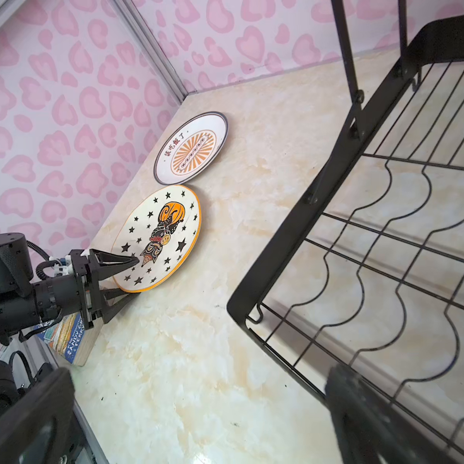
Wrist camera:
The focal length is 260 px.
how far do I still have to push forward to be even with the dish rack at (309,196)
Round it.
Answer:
21 centimetres ahead.
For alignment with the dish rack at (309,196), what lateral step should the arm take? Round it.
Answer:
Estimate: 13 centimetres to the right.
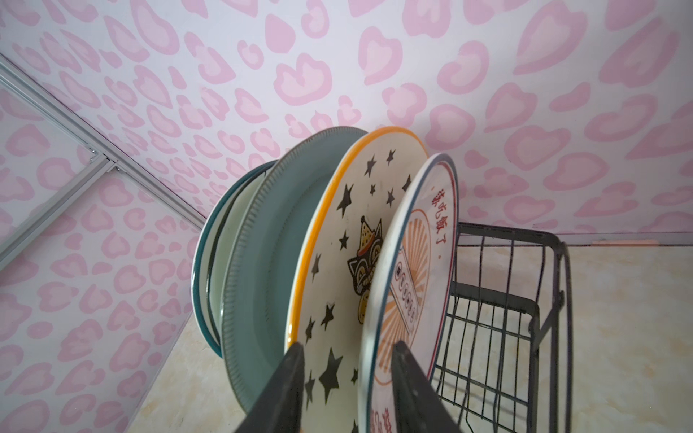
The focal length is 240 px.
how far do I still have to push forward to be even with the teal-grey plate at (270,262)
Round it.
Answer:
5 centimetres ahead.
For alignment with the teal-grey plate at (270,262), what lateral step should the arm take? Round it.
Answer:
Estimate: 4 centimetres to the left.
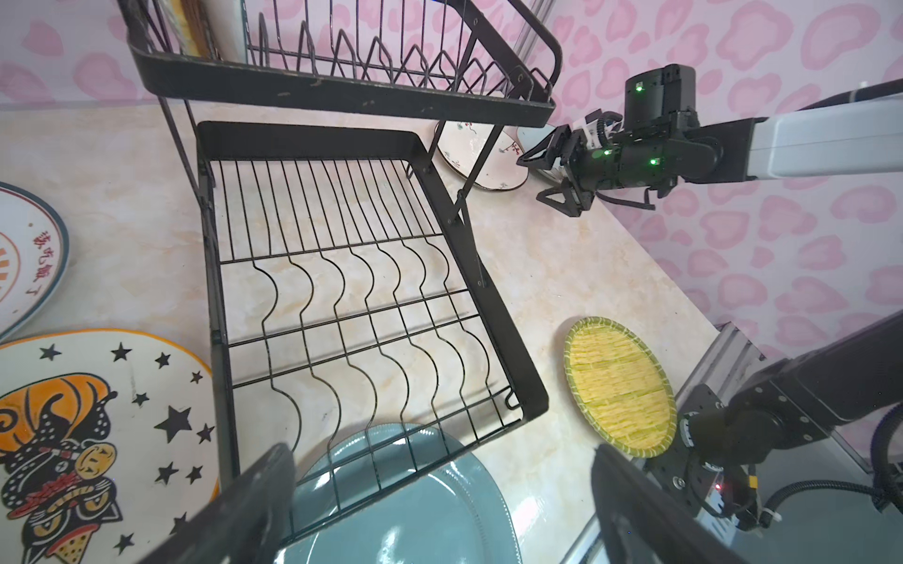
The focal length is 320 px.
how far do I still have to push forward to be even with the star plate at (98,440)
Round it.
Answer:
11 centimetres ahead.
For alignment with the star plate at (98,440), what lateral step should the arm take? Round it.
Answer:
Estimate: 26 centimetres to the left.
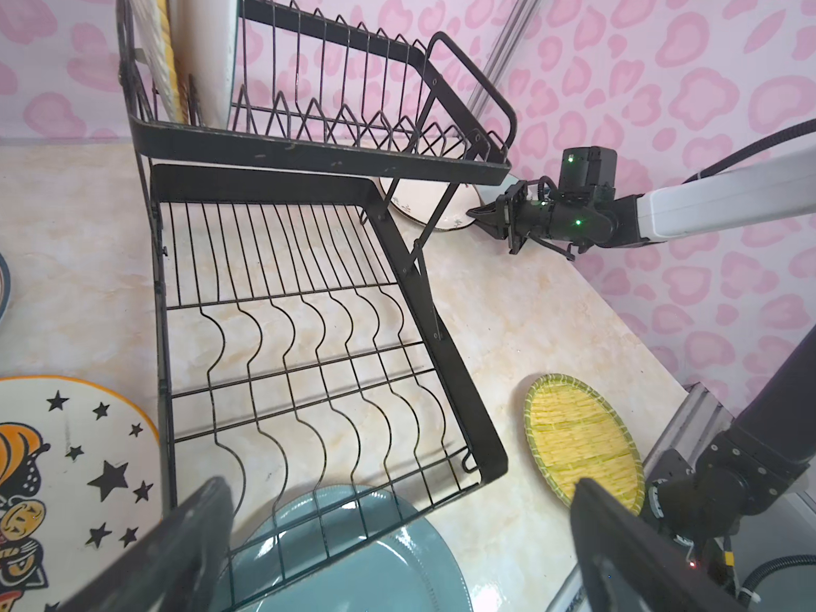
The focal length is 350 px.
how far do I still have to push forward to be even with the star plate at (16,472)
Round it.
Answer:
12 centimetres ahead.
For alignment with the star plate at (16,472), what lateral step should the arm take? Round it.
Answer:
Estimate: 28 centimetres to the left.
